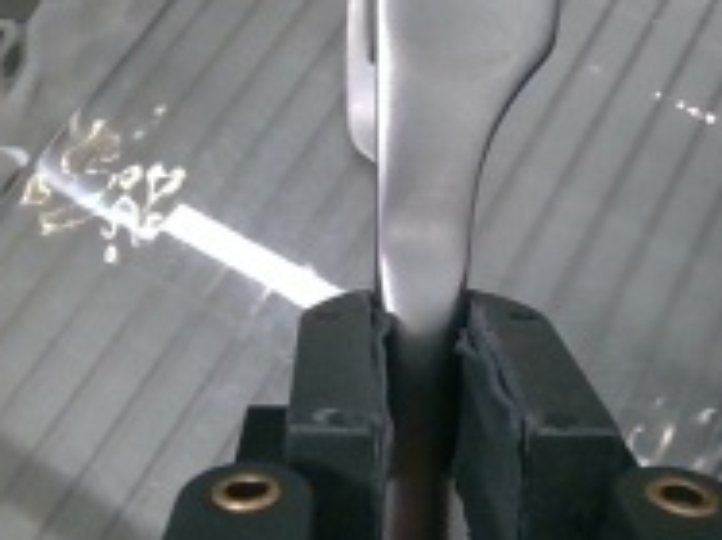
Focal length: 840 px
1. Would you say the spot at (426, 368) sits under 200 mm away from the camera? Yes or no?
yes
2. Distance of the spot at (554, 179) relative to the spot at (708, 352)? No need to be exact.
about 48 mm
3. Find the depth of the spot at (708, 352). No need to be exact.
about 170 mm
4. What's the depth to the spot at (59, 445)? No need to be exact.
about 157 mm
